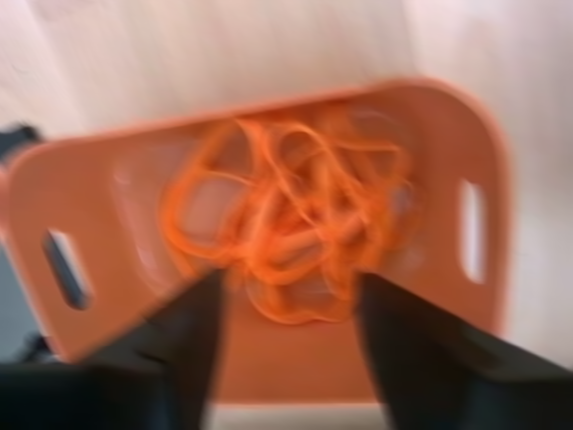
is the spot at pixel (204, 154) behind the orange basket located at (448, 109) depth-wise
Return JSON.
{"answer": true}

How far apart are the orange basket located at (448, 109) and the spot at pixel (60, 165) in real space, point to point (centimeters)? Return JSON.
{"answer_cm": 12.6}

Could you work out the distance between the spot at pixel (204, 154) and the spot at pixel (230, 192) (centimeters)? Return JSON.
{"answer_cm": 2.3}

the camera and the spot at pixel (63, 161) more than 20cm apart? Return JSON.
{"answer": false}

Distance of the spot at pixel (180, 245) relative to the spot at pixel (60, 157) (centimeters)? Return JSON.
{"answer_cm": 6.6}

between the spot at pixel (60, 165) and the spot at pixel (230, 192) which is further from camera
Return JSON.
{"answer": "spot at pixel (230, 192)"}

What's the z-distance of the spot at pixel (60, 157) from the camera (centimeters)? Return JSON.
{"answer_cm": 12.7}

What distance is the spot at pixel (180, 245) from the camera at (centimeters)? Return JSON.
{"answer_cm": 17.5}

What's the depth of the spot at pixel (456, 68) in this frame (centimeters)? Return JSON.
{"answer_cm": 14.8}

